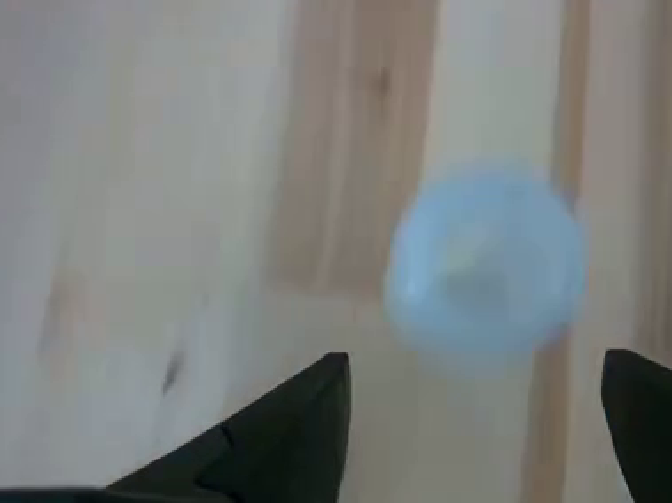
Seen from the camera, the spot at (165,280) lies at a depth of 15.6 centimetres.
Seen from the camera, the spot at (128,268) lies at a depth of 15.8 centimetres.
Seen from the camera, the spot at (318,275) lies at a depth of 15.2 centimetres.
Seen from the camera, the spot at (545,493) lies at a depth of 13.6 centimetres.
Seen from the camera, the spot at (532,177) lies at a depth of 15.1 centimetres.
